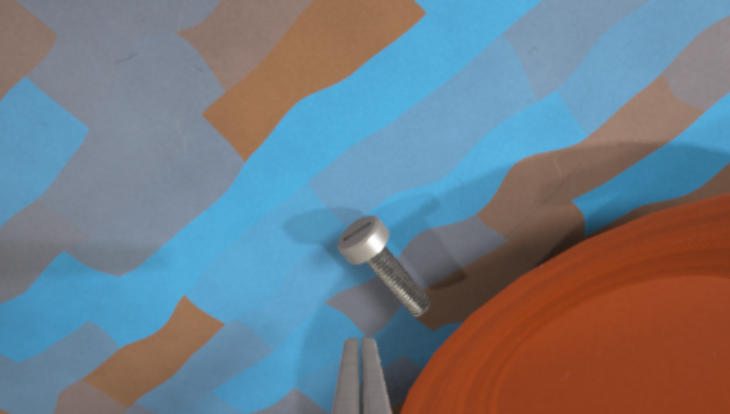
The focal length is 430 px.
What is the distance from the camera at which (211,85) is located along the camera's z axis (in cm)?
11.5

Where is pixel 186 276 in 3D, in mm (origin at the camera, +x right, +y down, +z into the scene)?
(-59, 23, 143)

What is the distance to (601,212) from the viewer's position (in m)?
0.136

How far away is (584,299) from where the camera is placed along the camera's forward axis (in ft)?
0.476

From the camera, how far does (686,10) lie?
0.110m

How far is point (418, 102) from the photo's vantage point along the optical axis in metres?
0.119

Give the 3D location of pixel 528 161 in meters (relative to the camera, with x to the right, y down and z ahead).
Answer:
(0.048, -0.013, 0.127)

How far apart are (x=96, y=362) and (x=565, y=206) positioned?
174mm

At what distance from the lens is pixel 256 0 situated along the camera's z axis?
0.106 m

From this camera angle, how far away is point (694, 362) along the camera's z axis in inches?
6.40

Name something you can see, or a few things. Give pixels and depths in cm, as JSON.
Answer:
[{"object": "bolt", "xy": [368, 246], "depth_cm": 12.2}, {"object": "plate", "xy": [697, 380], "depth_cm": 16.7}]

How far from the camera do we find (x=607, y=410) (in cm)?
17.4

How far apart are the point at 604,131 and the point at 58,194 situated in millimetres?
160
